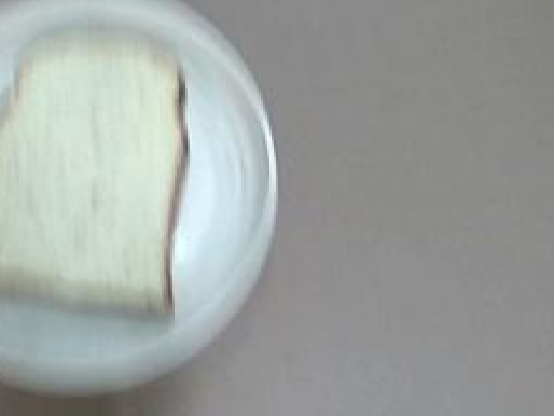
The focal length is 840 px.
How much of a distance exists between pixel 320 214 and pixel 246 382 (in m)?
0.093

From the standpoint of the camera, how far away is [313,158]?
1.461 feet

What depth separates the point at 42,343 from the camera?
0.401m

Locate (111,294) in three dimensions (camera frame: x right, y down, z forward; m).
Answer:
(-0.082, 0.042, 0.404)

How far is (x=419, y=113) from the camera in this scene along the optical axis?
45.5 centimetres

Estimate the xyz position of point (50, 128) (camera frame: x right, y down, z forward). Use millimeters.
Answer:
(-116, -41, 423)

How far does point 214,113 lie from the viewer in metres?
0.433

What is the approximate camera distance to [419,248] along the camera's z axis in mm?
438

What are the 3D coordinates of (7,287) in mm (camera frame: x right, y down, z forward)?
(-134, 39, 402)

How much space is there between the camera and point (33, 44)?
433 millimetres

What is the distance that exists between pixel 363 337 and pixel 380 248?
0.046 m

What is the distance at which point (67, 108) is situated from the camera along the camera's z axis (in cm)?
42.6

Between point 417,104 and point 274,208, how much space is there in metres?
0.100

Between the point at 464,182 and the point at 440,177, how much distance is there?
0.039 feet

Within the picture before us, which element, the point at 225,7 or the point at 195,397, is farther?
the point at 225,7

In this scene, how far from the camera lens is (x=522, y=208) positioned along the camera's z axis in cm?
44.6

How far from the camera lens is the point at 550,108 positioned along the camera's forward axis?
459 mm

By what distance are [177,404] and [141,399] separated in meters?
0.019

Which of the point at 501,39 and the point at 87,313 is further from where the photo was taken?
the point at 501,39

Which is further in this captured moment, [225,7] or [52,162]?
[225,7]

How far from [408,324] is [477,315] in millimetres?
34
